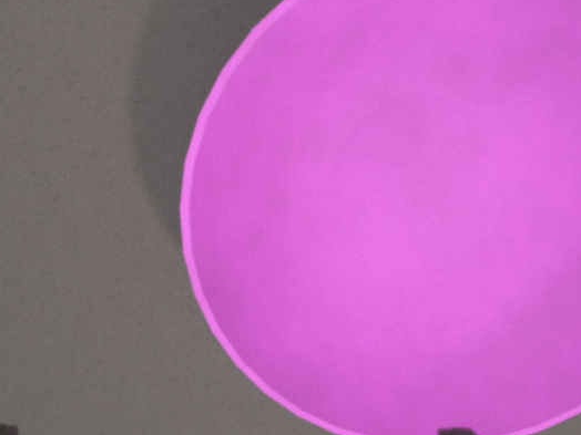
From where this photo was taken, how far away is pixel (x=429, y=209)? Answer in a sentence.

It's about 0.283 m away.

Estimate the camera's range to pixel (x=512, y=291). Tell me briefly.

0.284 m.

Give the depth of the bowl at (x=422, y=200) relative to the camera. Answer in a sentence.

The bowl at (x=422, y=200) sits about 0.281 m away.

From where the camera sits, does pixel (x=308, y=313) lie nearer than pixel (x=501, y=11)? (Y/N)

N

depth from camera for pixel (x=221, y=256)
Tell me briefly.

Estimated at 0.248 m.

